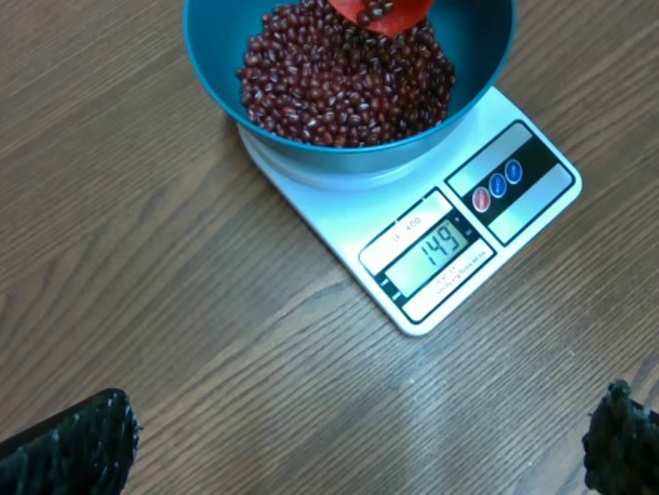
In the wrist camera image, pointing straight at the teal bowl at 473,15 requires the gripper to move up.
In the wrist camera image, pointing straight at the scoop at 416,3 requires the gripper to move up.
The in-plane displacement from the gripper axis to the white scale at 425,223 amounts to 0.03 metres right and 0.04 metres down.
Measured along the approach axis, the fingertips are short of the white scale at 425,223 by 0.20 metres.
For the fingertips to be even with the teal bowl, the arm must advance 0.24 metres.
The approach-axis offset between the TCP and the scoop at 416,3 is 0.18 metres.
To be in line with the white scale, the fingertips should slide 0.03 metres right.
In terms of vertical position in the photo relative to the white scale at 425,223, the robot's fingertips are further down.
